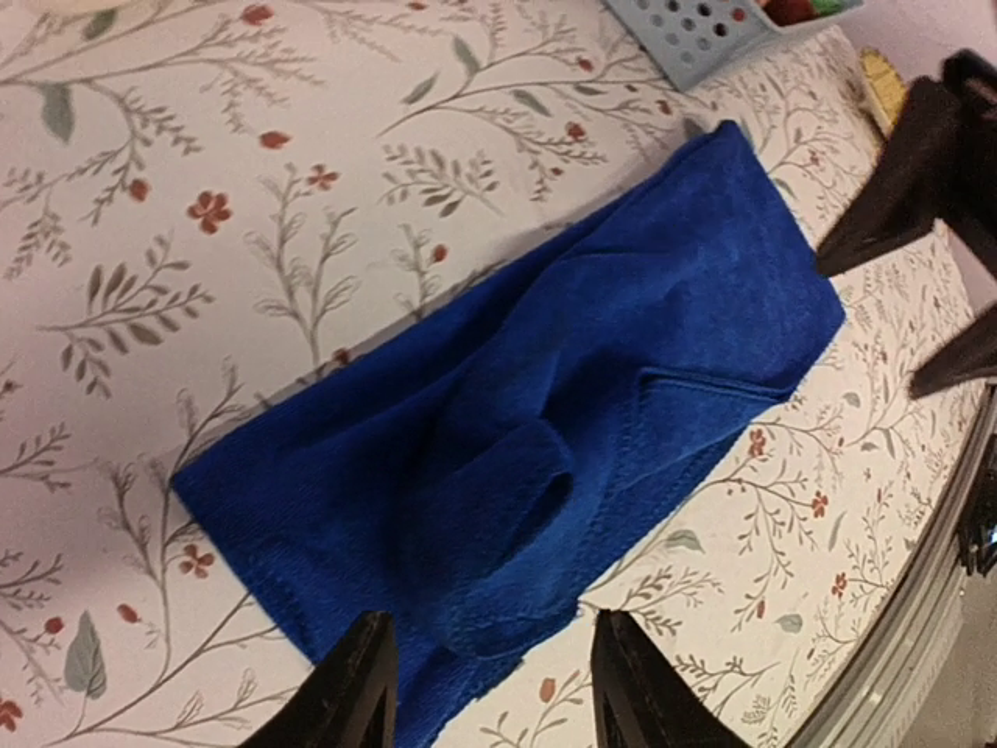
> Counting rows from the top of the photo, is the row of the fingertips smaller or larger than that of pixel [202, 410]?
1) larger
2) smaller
1)
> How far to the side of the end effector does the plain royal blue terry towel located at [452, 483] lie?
left by 1.3cm
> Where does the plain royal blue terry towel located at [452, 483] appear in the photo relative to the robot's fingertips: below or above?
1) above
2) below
1)
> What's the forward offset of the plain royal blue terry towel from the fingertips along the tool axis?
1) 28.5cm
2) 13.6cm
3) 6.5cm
3)
